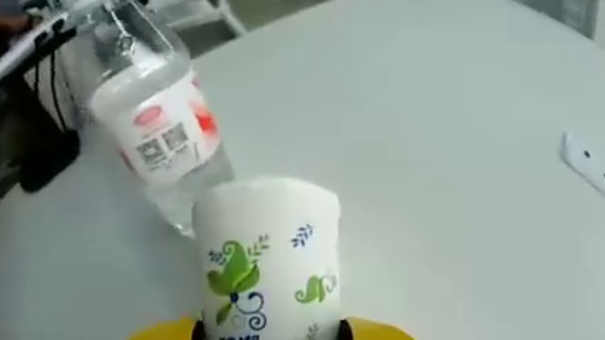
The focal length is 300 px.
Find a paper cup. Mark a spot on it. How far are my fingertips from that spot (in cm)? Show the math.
Where the fingertips would meet: at (286, 310), depth ≈ 12.8 cm
Paper cup: at (265, 231), depth ≈ 11.0 cm
Ahead = object depth - fingertip depth = 11.0 - 12.8 = -1.8 cm
Right of the fingertips ≈ -1.0 cm
Down from the fingertips ≈ -3.9 cm
Total distance = √(ahead² + right² + down²) = √((-1.8)² + (-1.0)² + (-3.9)²) = 4.4 cm
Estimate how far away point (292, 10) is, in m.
2.47
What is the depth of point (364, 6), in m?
0.44
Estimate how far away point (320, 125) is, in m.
0.25
